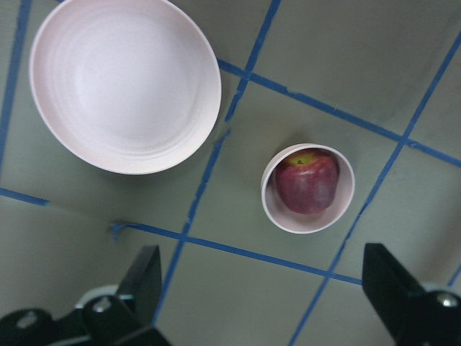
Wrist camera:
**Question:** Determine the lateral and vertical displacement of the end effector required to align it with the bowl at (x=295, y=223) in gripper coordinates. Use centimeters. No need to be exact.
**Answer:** right 6 / down 9

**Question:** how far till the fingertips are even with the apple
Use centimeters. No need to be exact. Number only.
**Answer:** 25

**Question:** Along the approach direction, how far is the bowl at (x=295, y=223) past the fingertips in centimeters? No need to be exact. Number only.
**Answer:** 28

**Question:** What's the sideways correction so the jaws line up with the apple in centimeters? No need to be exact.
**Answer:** right 7

